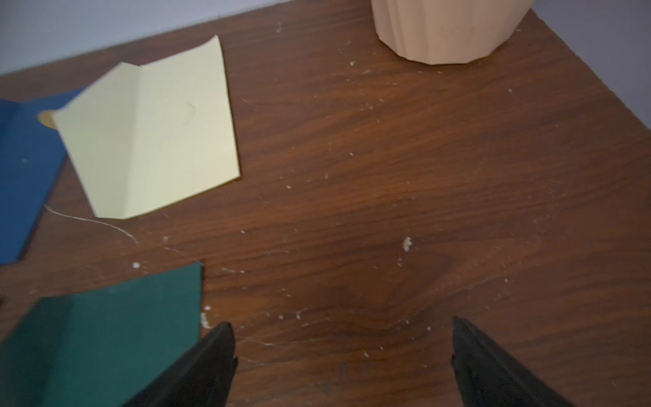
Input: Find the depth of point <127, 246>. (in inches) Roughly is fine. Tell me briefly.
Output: The camera is separated from point <127, 246> by 9 in.
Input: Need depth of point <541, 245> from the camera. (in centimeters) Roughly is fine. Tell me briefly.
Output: The estimated depth of point <541, 245> from the camera is 18 cm.
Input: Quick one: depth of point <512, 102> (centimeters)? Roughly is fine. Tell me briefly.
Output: From where the picture was taken, point <512, 102> is about 25 cm away.
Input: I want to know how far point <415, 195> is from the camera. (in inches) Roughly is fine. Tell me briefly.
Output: Looking through the camera, point <415, 195> is about 9 in away.
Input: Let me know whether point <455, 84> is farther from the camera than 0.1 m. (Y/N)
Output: Y
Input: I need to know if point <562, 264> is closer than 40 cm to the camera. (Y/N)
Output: Y
